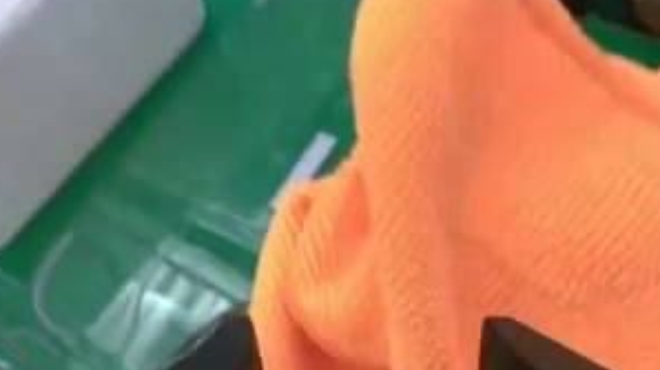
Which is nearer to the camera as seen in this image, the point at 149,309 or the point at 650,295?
the point at 650,295

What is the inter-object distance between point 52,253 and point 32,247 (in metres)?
0.01

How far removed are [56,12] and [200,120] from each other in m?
0.08

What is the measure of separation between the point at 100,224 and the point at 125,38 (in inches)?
3.40

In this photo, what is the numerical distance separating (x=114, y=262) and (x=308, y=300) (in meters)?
0.18

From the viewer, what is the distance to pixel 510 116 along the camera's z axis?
0.477 ft

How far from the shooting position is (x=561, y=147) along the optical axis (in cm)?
14.4

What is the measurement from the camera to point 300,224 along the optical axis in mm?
157

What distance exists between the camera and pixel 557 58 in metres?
0.15

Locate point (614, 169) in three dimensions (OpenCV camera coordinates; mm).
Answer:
(54, -3, 140)

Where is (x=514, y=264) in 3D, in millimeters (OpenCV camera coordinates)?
(36, 16, 141)

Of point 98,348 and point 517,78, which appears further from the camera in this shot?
point 98,348

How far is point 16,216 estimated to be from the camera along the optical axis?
1.063 feet

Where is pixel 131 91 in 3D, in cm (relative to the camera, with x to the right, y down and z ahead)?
(-9.6, -4.5, 34.9)

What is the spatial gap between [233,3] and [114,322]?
180 mm

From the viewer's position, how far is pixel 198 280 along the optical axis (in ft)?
0.96

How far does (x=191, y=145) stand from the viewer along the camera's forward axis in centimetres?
33.4

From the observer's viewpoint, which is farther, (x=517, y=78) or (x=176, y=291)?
(x=176, y=291)

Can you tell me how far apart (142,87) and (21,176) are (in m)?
0.07

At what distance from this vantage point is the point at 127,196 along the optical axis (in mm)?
327

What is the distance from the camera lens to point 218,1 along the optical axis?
386 mm
